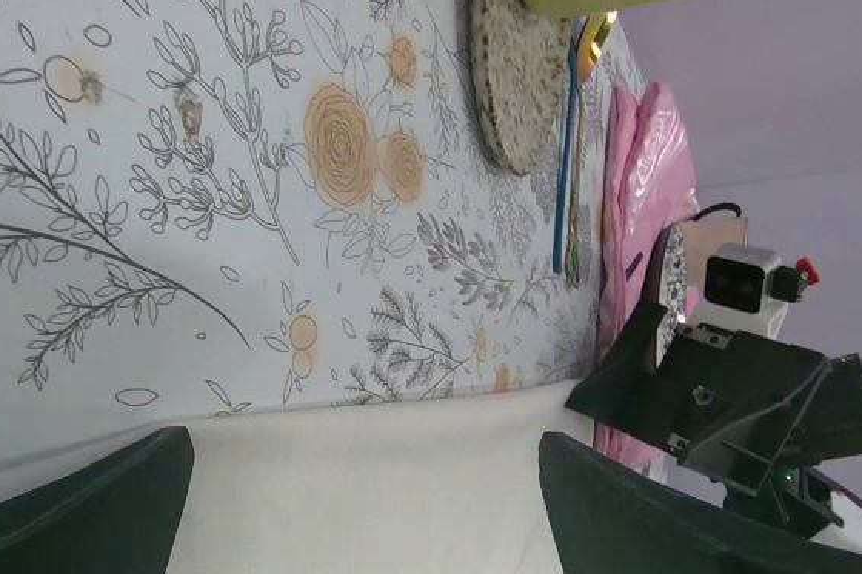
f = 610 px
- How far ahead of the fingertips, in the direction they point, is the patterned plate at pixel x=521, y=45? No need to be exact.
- 25 cm
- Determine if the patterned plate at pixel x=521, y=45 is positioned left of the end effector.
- No
